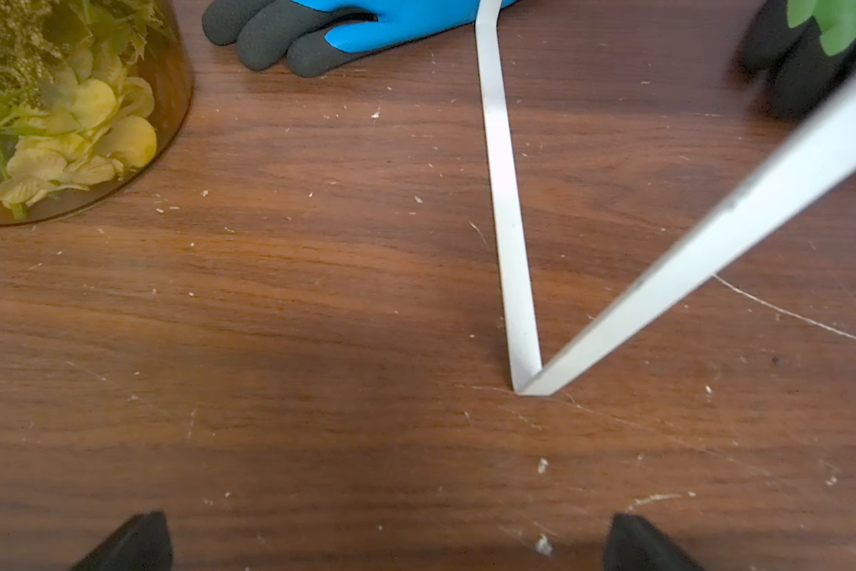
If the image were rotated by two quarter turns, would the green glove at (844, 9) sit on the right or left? left
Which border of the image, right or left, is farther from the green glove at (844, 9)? left
